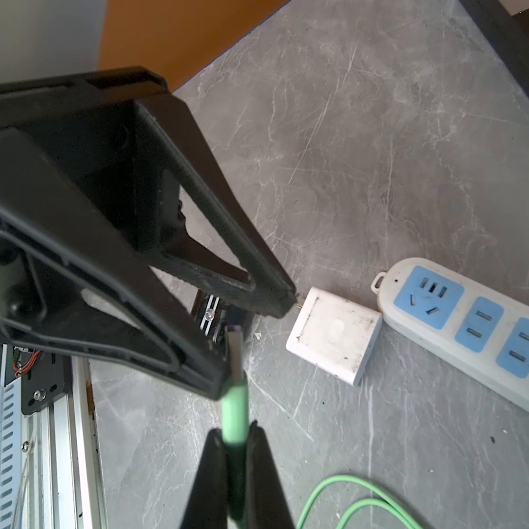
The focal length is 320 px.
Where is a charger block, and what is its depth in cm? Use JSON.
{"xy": [334, 330], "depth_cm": 24.3}
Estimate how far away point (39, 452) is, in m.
0.354
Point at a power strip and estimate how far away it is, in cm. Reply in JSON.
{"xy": [442, 308], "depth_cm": 22.1}
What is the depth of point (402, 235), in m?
0.279
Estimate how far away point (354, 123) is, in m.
0.343
